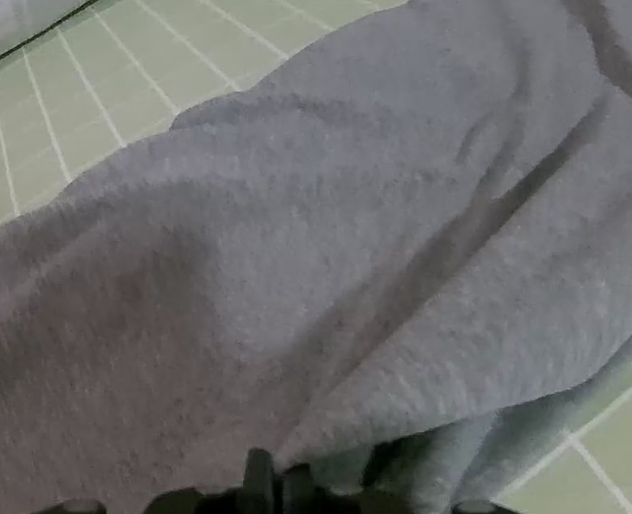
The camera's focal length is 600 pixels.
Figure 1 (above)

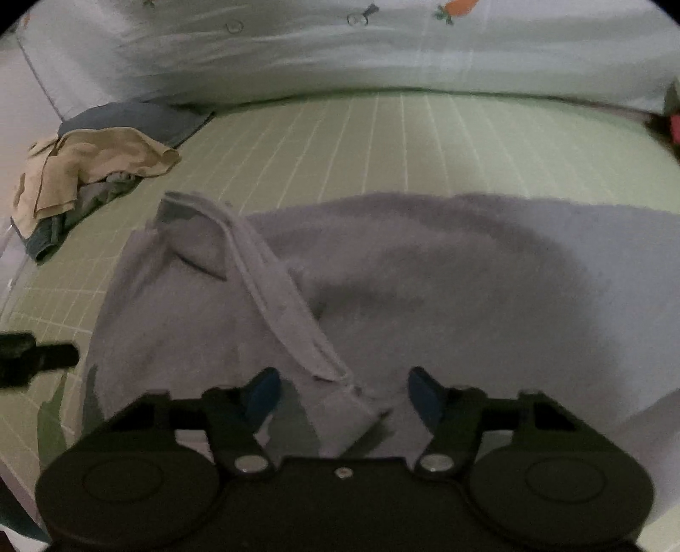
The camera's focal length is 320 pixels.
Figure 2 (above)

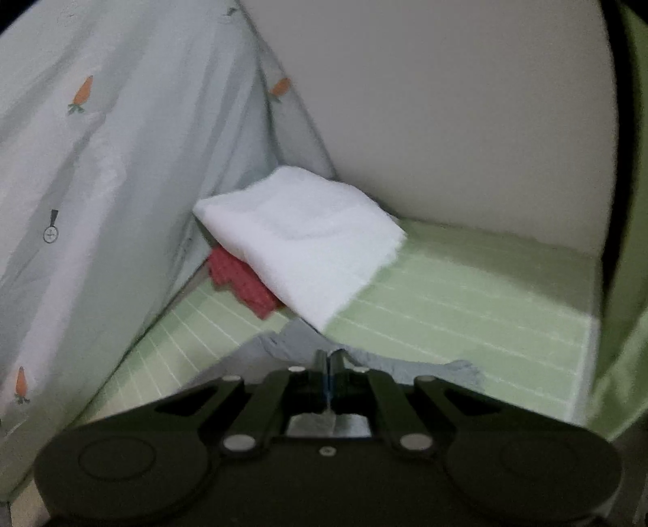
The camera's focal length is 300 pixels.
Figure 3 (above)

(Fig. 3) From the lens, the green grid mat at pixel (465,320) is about 34 centimeters away.
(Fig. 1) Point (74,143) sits 35 centimeters from the camera.
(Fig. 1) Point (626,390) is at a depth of 19 centimeters.
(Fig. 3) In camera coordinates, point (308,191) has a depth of 52 centimeters.
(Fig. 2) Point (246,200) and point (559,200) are 29 centimeters apart.
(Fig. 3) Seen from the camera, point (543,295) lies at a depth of 32 centimeters.
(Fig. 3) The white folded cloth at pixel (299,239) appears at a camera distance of 43 centimeters.
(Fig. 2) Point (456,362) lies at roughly 16 centimeters from the camera.
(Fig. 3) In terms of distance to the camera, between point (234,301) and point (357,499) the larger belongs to point (234,301).
